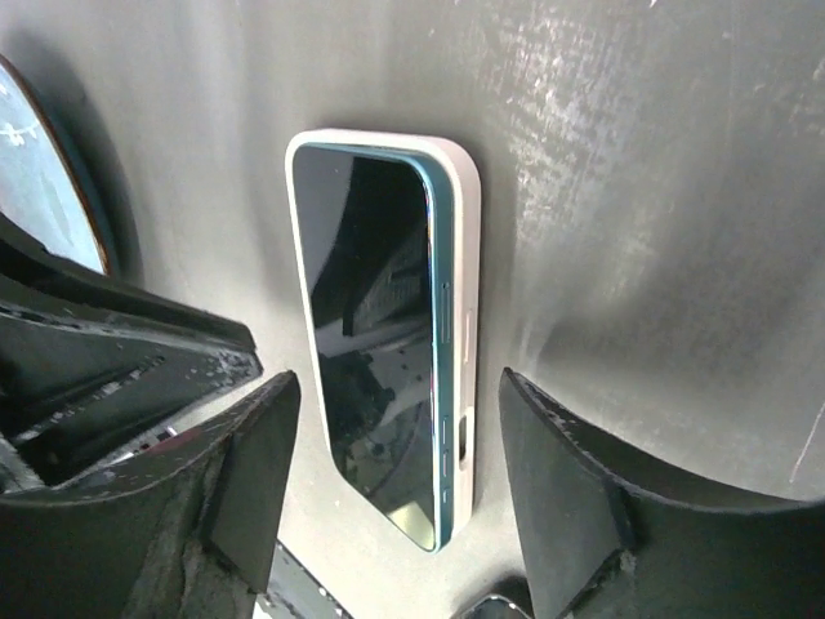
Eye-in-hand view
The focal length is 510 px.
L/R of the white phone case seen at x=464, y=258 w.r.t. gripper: right
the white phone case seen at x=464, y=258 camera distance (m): 0.15
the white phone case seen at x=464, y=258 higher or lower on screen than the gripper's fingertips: higher
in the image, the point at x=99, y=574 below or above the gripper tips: below
